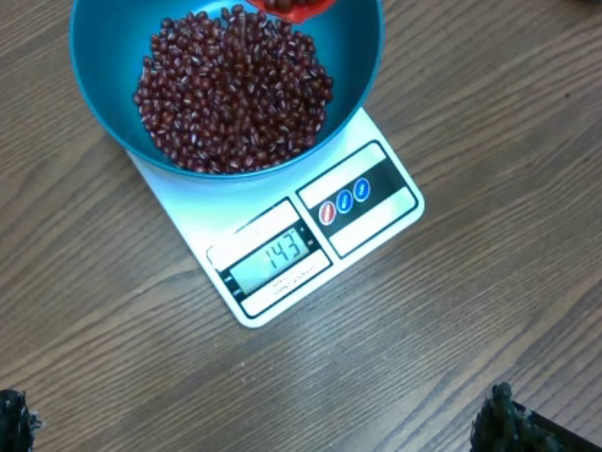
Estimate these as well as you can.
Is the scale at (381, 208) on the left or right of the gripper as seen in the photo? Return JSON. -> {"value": "right"}
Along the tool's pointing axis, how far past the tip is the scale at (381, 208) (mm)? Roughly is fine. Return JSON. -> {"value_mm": 230}
